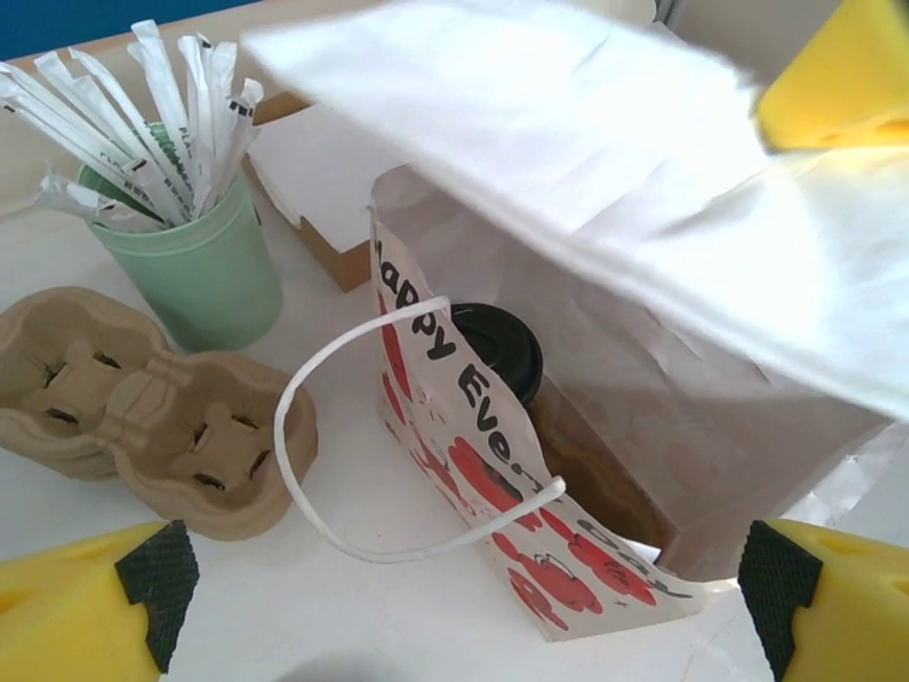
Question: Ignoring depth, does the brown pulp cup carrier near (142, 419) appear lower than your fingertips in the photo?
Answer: no

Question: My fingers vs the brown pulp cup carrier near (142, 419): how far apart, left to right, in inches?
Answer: left: 7.7

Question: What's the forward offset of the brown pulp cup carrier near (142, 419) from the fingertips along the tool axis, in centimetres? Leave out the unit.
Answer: 21.8

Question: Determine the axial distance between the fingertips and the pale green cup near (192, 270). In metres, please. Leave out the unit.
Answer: 0.295

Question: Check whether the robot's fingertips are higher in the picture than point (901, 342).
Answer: no

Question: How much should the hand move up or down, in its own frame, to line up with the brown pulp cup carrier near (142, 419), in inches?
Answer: down: 4.8

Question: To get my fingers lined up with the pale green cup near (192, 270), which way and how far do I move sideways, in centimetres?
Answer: left: 18.5

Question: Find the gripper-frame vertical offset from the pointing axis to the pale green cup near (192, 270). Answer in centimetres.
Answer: down: 5.1

